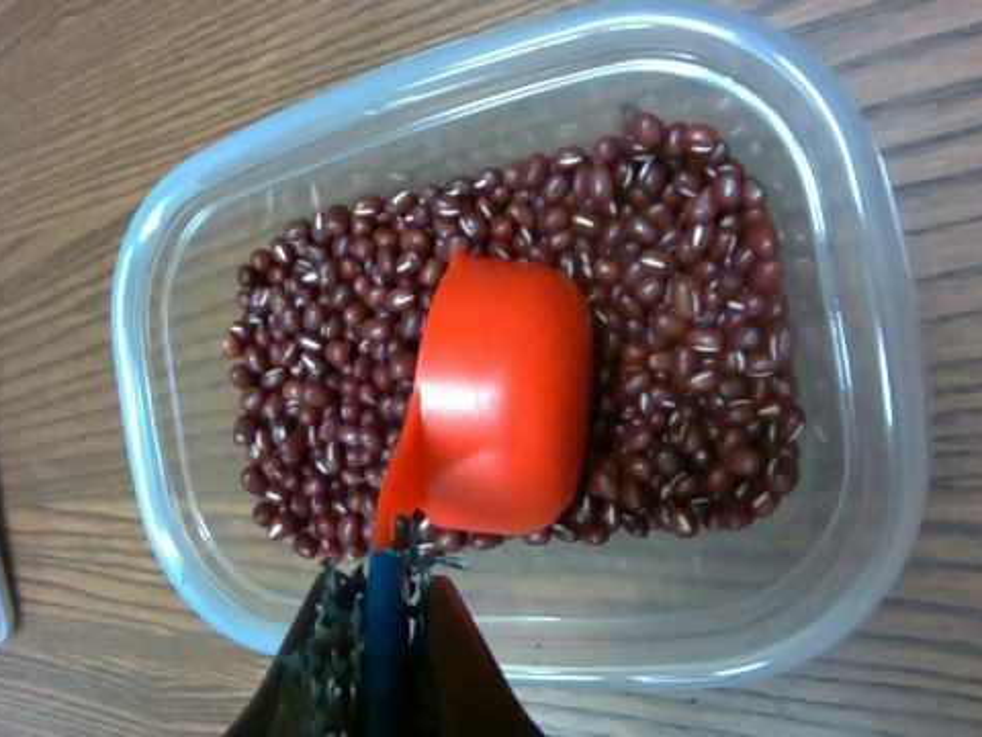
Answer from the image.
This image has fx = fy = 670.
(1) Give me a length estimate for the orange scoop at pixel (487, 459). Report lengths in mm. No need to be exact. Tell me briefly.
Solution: I make the orange scoop at pixel (487, 459) about 57 millimeters.
